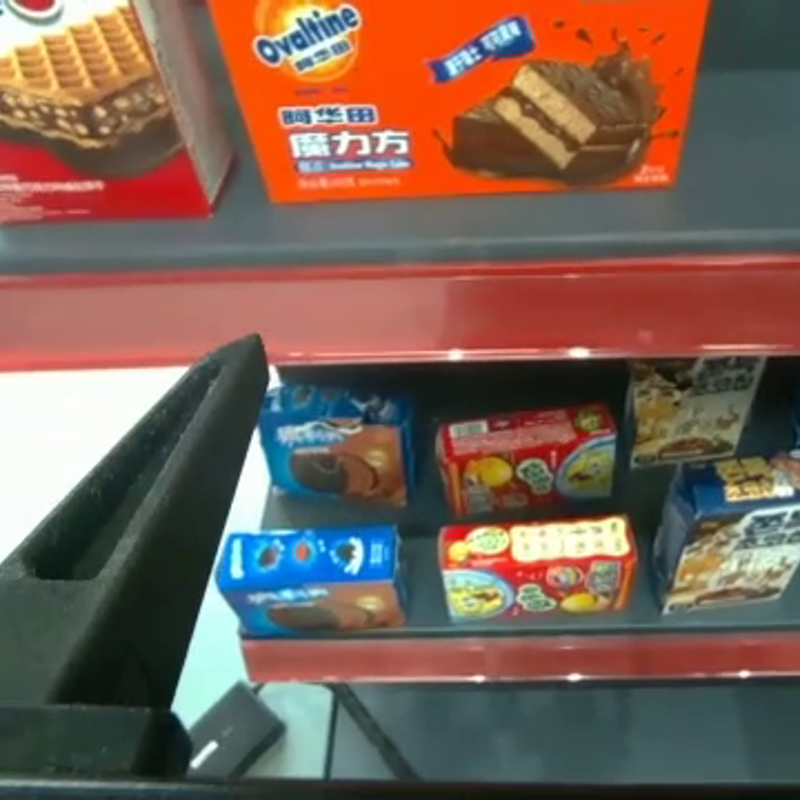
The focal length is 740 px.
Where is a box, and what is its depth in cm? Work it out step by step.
Location: (487, 96)
Opposite edges: (238, 101), (690, 101)
Apparent span = 690 - 238 = 452 px
True span ≈ 16.3 cm
Depth = focal length * true span / apparent span = 740 * 16.3 / 452 = 26.7 cm
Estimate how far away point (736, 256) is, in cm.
27.8
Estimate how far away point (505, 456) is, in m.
0.601
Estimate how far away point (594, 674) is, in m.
0.608
